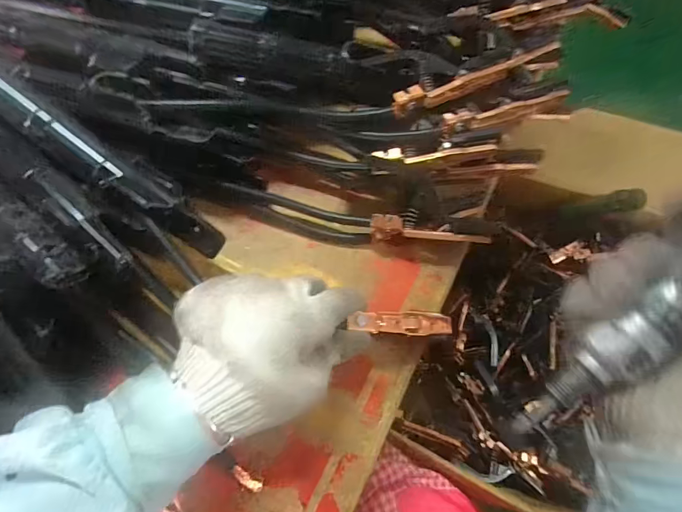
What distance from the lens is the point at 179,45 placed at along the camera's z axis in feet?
0.974

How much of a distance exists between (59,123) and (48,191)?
0.046m

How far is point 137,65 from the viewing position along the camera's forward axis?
0.286m

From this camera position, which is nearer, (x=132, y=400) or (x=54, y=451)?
(x=54, y=451)

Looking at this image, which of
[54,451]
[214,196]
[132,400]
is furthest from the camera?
[214,196]

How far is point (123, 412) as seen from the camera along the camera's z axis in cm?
20.4

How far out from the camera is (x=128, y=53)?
288 millimetres

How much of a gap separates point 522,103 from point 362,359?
0.238 meters

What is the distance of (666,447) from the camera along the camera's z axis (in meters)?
0.230

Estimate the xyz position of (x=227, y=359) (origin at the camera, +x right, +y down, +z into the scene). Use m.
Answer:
(-0.059, 0.054, 0.210)

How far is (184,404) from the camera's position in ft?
0.688

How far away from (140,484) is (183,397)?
0.041 meters

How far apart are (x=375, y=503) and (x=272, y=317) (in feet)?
0.893

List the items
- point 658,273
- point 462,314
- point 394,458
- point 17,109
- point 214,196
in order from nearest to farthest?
point 658,273 → point 17,109 → point 214,196 → point 394,458 → point 462,314

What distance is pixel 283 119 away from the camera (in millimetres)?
342

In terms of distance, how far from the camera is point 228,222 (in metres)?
0.338

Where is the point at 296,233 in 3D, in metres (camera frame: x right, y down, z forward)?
(-0.038, -0.019, 0.343)

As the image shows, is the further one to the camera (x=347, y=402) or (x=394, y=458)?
(x=394, y=458)

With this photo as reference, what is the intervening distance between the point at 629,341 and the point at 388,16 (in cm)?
33.0

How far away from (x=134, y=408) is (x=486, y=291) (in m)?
0.462

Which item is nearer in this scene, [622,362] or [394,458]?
[622,362]

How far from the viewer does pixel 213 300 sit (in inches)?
9.03

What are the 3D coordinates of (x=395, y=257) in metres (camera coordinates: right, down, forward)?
(0.045, 0.001, 0.336)
